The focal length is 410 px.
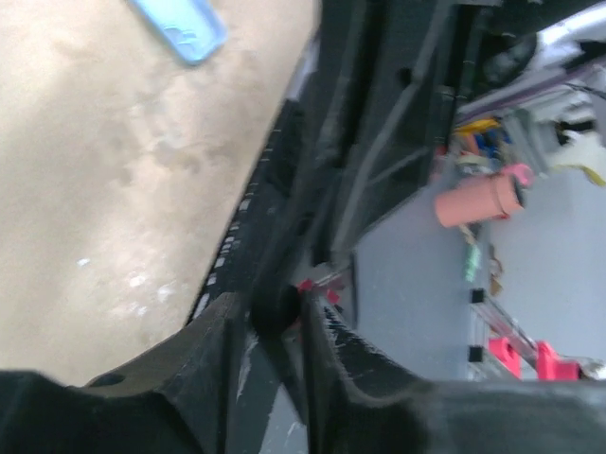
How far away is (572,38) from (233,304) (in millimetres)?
429

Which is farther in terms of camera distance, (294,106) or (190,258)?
(294,106)

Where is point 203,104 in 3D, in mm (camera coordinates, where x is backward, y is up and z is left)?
(-413, 125, 102)

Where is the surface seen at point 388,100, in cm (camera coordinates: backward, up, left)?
(-16.5, 5.1, -3.4)

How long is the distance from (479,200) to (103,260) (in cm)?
59.2

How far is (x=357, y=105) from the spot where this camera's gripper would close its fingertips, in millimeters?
90

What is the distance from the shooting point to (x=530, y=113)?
1.278 m

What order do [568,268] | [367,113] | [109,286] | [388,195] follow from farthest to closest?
[568,268], [109,286], [388,195], [367,113]

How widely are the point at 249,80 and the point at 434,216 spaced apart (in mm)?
420

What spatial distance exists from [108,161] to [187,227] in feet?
0.284

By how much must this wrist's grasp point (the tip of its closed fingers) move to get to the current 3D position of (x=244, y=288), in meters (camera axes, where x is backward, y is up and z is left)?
(-0.247, -0.033, 0.046)

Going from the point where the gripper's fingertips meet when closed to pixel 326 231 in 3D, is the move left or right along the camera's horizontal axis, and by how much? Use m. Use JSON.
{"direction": "right", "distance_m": 0.020}

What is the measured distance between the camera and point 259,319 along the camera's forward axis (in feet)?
0.436

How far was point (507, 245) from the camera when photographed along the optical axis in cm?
264.2

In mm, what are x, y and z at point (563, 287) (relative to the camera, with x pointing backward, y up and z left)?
(-2355, -347, -1502)

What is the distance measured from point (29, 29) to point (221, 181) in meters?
0.194

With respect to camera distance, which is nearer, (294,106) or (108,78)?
(108,78)

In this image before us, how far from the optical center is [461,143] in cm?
91.0

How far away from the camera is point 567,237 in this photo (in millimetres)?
2474

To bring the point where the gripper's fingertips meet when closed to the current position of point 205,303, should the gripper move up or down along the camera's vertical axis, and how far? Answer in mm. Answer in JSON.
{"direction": "down", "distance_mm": 42}

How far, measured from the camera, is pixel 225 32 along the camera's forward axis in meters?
0.451

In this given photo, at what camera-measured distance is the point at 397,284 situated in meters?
0.592

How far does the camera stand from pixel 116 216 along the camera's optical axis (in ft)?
1.057

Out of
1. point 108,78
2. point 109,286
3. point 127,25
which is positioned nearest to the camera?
point 109,286

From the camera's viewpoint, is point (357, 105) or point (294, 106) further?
point (294, 106)

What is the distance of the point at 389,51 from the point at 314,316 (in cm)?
11.2

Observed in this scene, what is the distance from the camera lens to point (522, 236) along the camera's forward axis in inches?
103.02
